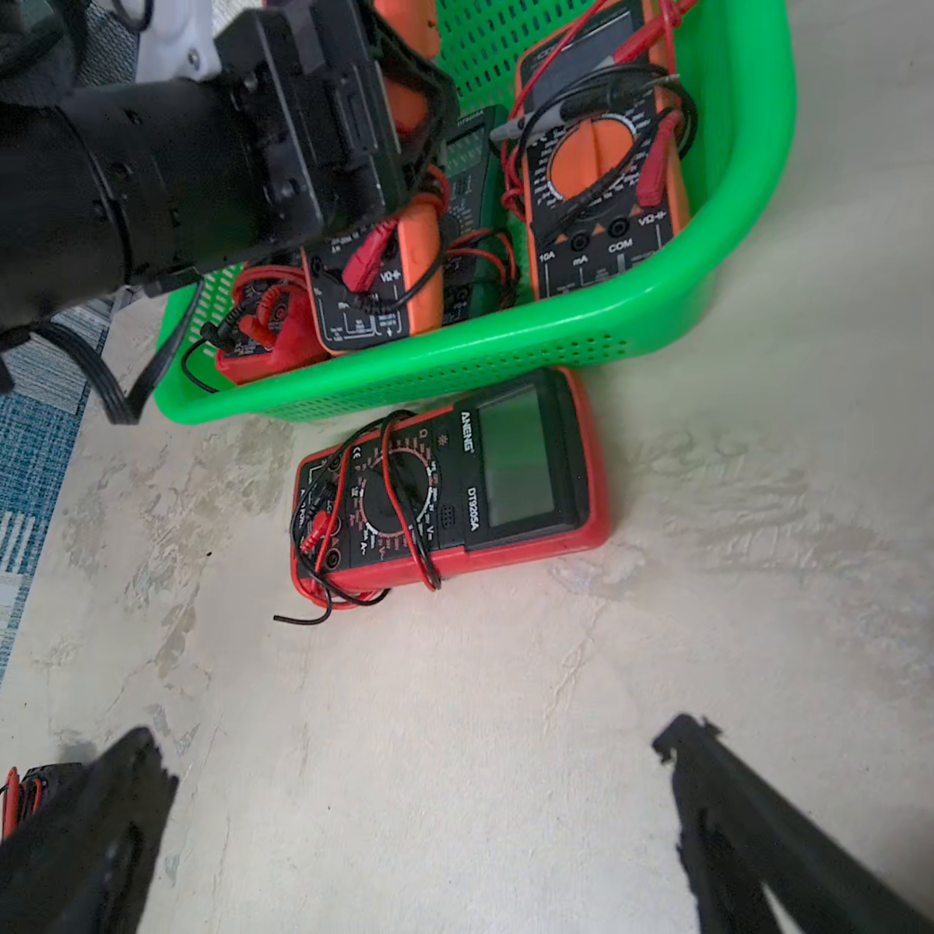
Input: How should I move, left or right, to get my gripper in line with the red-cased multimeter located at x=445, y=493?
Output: Right.
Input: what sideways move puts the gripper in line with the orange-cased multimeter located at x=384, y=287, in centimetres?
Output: 1.6 cm left.
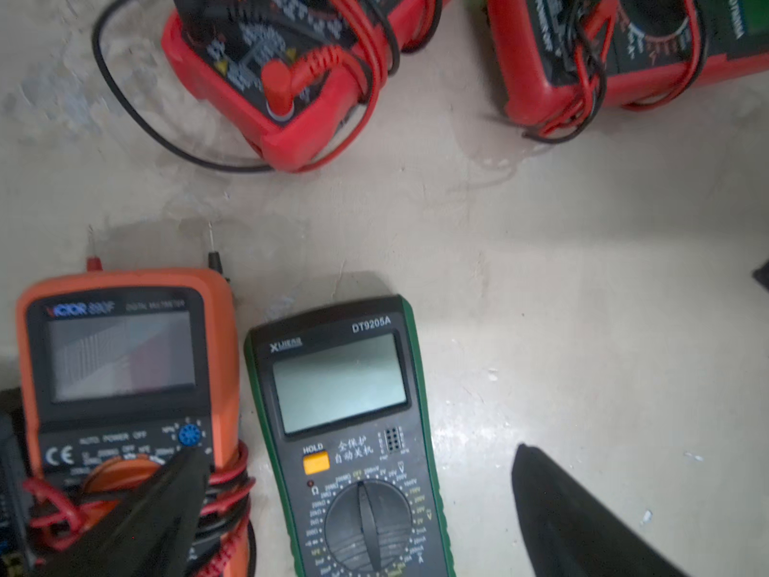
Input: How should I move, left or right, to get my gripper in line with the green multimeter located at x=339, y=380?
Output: Left.
